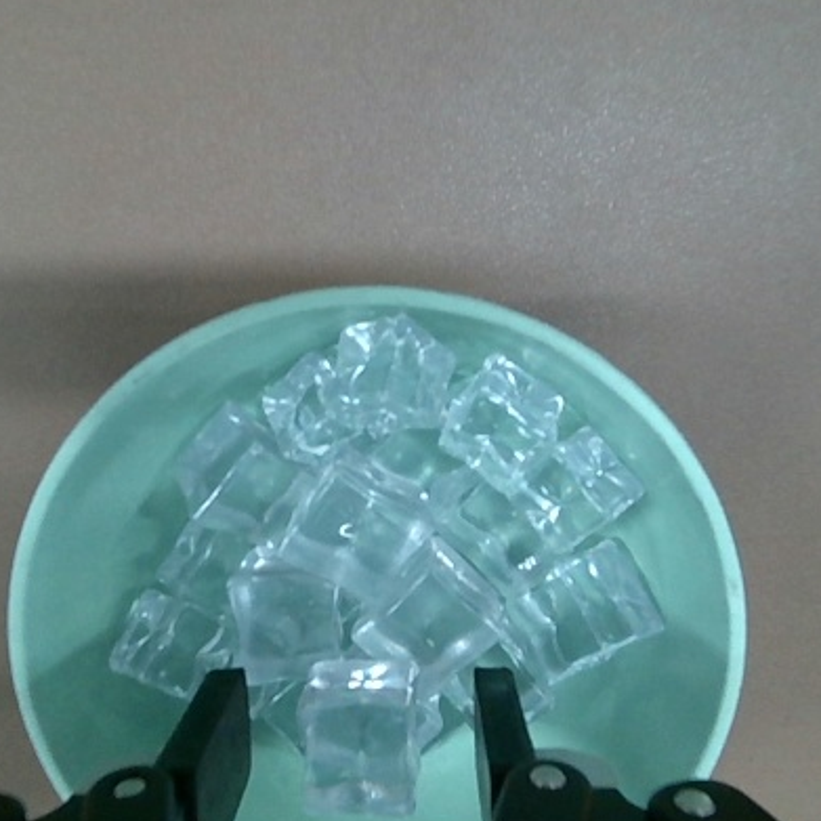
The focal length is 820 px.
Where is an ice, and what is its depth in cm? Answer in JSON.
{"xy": [502, 416], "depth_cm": 16.1}
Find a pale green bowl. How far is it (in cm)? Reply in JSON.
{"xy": [656, 706], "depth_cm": 16.0}
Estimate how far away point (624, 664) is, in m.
0.166
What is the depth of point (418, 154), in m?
0.180
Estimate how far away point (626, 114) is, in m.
0.178
